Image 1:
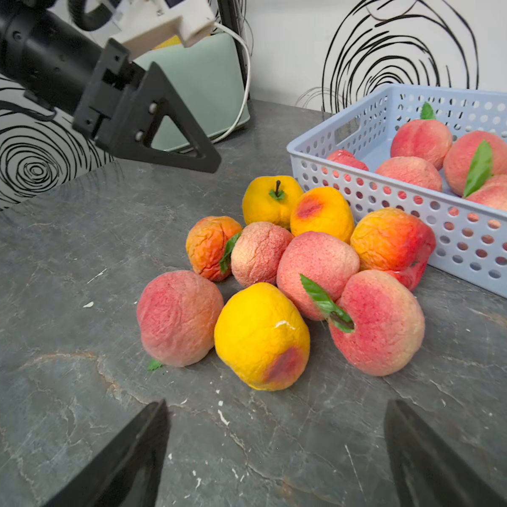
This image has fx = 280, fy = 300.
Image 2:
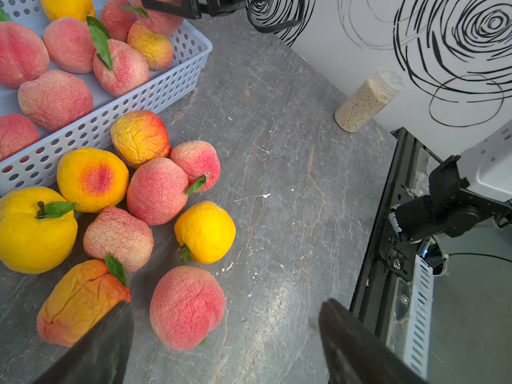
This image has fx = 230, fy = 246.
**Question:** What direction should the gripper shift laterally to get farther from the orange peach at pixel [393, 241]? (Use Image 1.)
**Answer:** left

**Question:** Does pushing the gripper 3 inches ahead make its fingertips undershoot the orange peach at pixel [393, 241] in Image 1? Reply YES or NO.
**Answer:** YES

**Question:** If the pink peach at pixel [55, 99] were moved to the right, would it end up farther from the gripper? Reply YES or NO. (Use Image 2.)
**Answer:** NO

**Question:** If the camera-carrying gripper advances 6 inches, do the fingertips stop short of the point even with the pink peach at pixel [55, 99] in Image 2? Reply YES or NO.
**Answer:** YES

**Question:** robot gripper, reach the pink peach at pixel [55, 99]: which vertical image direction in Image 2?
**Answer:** up

